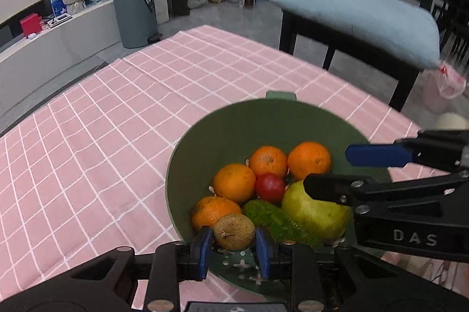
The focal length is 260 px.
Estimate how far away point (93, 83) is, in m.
0.420
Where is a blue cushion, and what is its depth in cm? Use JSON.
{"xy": [347, 5], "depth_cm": 47.3}
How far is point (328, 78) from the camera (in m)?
0.429
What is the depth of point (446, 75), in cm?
88.1
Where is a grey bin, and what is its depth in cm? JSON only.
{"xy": [133, 1], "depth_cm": 111.5}
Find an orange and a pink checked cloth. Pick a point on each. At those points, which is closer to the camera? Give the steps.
Orange: pixel (308, 158), depth ≈ 24.6 cm
Pink checked cloth: pixel (72, 186), depth ≈ 28.0 cm
Compare the depths: 24.6 < 28.0
Answer: orange
